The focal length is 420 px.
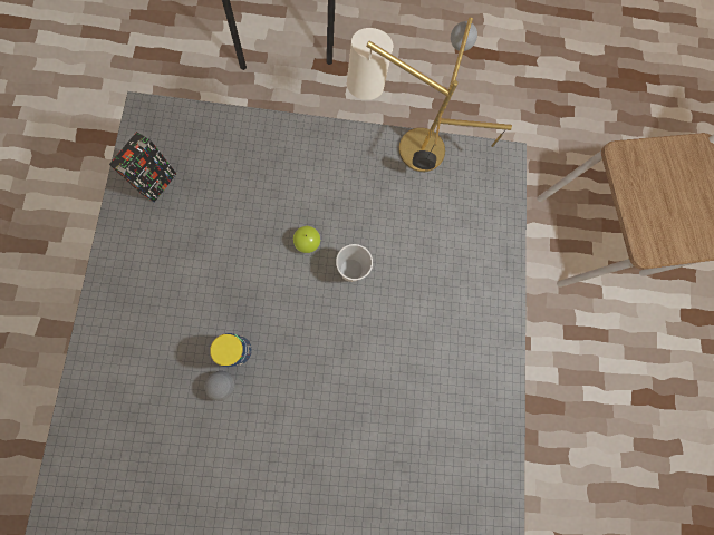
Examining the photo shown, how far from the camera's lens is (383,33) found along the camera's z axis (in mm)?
867

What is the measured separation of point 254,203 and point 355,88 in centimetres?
36.4

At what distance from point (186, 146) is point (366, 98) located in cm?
47.2

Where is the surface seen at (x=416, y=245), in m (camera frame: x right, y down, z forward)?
(0.150, -0.055, 1.067)

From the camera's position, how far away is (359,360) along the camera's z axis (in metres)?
1.00

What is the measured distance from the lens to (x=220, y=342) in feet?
2.82

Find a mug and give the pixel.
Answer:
(365, 69)

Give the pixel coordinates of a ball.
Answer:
(220, 386)

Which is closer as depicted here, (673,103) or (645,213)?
(645,213)

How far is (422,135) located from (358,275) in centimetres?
41.3

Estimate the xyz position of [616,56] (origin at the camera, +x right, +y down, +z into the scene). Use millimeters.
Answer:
(1253, -1021, 2047)

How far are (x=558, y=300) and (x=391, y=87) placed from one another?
1.18m

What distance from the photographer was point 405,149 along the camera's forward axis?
3.619 feet

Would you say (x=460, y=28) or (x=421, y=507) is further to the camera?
(x=421, y=507)

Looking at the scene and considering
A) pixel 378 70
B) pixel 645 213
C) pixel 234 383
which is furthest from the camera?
pixel 645 213

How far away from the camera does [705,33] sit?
212.3 centimetres

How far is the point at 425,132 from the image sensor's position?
1119 mm

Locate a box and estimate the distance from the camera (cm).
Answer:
(144, 166), 91.6 cm

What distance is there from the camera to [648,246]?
1345 millimetres

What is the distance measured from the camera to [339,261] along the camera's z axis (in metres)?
0.98
